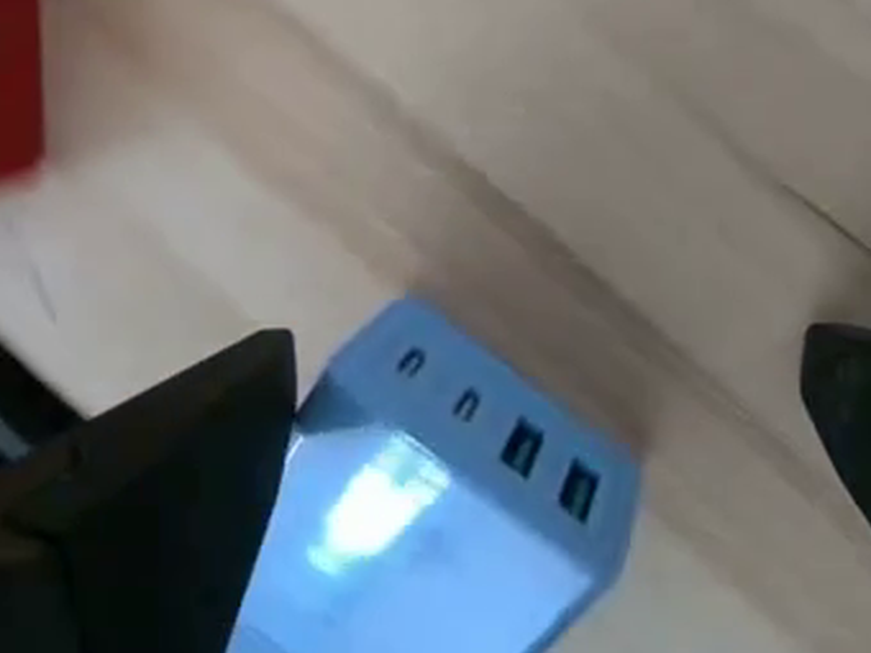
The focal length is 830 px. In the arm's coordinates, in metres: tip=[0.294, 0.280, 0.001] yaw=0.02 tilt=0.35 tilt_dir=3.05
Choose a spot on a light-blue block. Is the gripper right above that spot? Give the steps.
Light-blue block: pixel (434, 510)
Where the gripper would land: (586, 329)
Gap right in the image ≈ -0.011 m
Gap up in the image ≈ -0.014 m
Image right, in the arm's axes = (cos(yaw), sin(yaw)) = (cos(0.02), sin(0.02)) = (1.000, 0.020)
Image up, in the arm's axes = (-sin(yaw), cos(yaw)) = (-0.020, 1.000)
Move = gap right × image right + gap up × image up = -0.011 × (1.000, 0.020) + (-0.014) × (-0.020, 1.000) = (-0.011, -0.014) m
Goal = tip + move = (0.294, 0.280) + (-0.011, -0.014) = (0.283, 0.266) m
Distance to move = √((-0.011)² + (-0.014)²) = 0.018 m
Lined up (within 0.02 m)? 0.018 < 0.02, so yes
